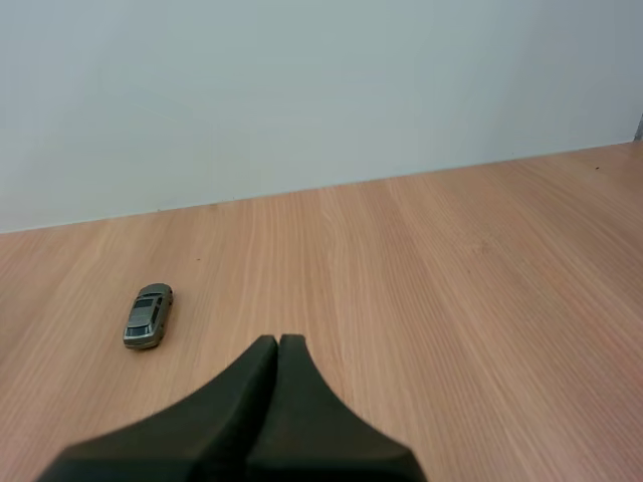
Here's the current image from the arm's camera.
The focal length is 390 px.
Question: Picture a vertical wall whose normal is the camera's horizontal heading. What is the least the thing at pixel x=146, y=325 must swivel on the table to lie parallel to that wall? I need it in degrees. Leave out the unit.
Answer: 85

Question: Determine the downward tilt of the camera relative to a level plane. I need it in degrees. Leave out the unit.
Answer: 34

